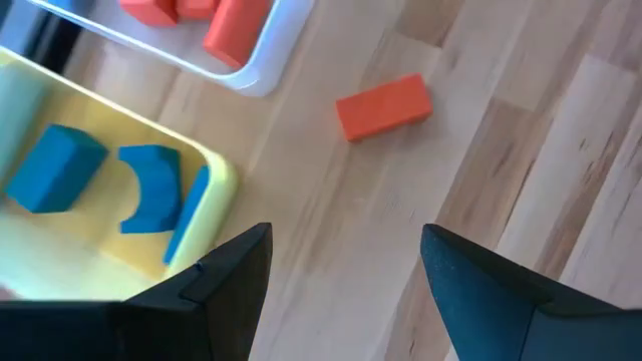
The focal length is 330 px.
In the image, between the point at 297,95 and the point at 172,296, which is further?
the point at 297,95

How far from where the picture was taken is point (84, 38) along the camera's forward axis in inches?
10.42

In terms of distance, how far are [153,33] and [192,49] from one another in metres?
0.036

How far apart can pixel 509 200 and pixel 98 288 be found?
1.017ft

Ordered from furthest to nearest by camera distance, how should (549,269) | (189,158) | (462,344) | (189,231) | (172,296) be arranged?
1. (189,158)
2. (549,269)
3. (189,231)
4. (462,344)
5. (172,296)

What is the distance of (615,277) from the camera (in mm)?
208

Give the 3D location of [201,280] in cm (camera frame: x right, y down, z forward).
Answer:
(-2.5, 2.0, 6.7)

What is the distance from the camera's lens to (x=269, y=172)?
0.786 feet

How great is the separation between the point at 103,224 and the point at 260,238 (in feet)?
0.739

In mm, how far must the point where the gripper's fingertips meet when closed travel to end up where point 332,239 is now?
123

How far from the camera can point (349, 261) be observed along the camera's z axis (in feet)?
0.751

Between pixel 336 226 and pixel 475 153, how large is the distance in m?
0.108

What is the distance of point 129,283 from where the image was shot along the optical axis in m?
0.248

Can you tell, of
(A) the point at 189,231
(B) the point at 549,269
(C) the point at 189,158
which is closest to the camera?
(A) the point at 189,231

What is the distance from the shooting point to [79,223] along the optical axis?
256 mm

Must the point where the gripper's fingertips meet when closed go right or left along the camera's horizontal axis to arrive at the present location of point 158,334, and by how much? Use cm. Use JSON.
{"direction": "left", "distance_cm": 3.3}

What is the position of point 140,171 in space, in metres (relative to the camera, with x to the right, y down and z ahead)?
(-0.131, -0.008, 0.232)

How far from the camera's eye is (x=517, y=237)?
21.6 cm

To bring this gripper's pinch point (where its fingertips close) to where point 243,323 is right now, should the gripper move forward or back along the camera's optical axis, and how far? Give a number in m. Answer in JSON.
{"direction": "back", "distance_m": 0.031}

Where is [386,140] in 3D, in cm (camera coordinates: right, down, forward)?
(4.5, -3.0, 23.0)

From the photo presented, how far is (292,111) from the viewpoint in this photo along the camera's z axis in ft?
0.786

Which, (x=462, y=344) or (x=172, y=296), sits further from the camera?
(x=462, y=344)

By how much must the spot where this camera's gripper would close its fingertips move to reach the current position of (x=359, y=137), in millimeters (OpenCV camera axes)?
(15, -51, 115)

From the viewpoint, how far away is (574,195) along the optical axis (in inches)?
8.39

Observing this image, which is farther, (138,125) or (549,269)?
(138,125)

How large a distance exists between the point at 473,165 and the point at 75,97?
1.021ft

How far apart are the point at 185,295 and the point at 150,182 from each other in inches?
7.91
